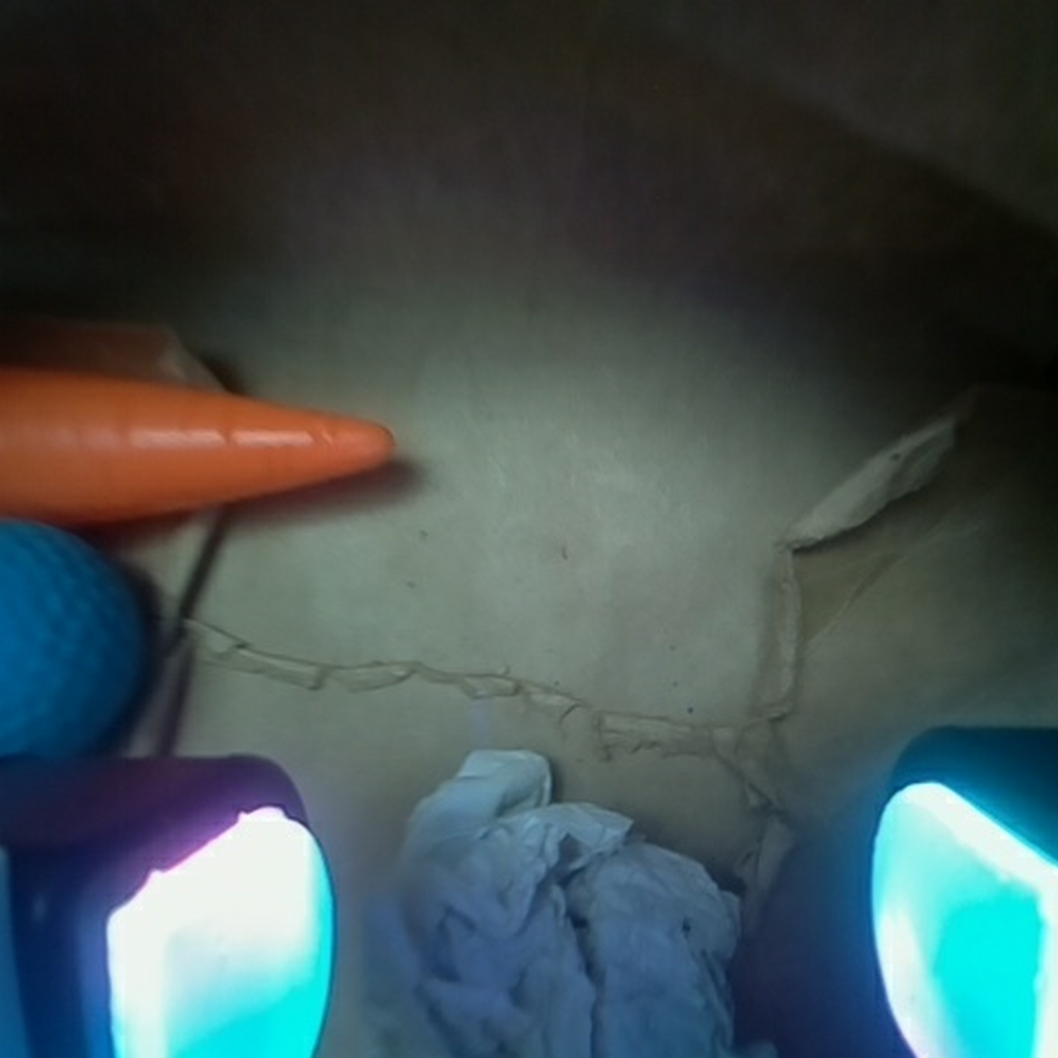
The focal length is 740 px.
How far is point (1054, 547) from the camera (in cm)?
11.3
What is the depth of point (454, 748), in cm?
12.4
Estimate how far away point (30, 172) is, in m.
0.117
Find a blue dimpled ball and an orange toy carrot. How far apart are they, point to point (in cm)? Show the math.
Blue dimpled ball: pixel (12, 646), depth: about 9.6 cm
Orange toy carrot: pixel (61, 447), depth: about 10.8 cm
Gap across the image: about 2.9 cm
Depth gap = 10.8 - 9.6 = 1.2 cm
Total distance = sqrt(gap across the image^2 + depth gap^2) = sqrt(2.9^2 + 1.2^2) = 3.1 cm
